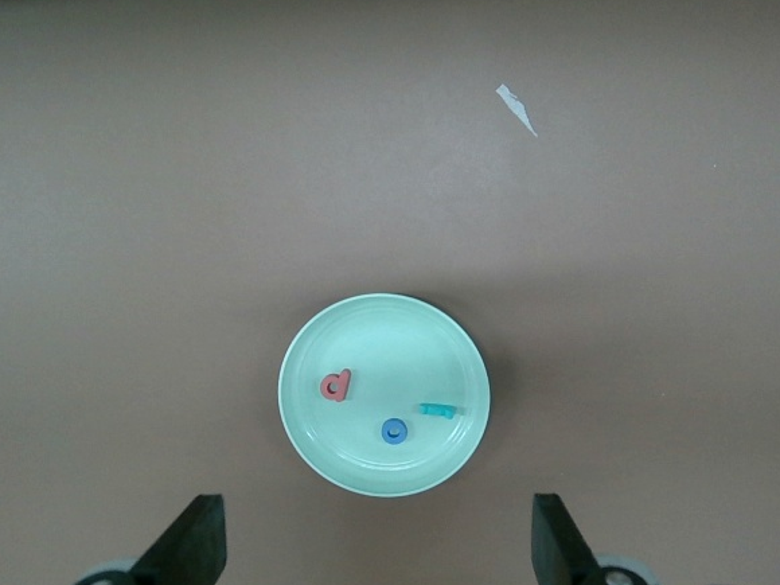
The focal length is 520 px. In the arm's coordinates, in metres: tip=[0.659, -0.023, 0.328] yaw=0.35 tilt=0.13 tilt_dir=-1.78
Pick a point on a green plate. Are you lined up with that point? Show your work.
Green plate: pixel (410, 357)
Where the gripper would land: (424, 310)
Gap right in the picture: about -0.015 m
Gap up in the picture: about -0.049 m
Picture right, in the arm's axes = (cos(yaw), sin(yaw)) = (cos(0.35), sin(0.35)) = (0.939, 0.343)
Picture up, in the arm's axes = (-sin(yaw), cos(yaw)) = (-0.343, 0.939)
Move = gap right * picture right + gap up * picture up = -0.015 * (0.939, 0.343) + (-0.049) * (-0.343, 0.939) = (0.003, -0.051) m
New position = tip + move = (0.659, -0.023) + (0.003, -0.051) = (0.662, -0.074) m
Distance to move = sqrt(0.003^2 + (-0.051)^2) = 0.051 m
Lined up (within 0.02 m)? 0.051 >= 0.02, so no
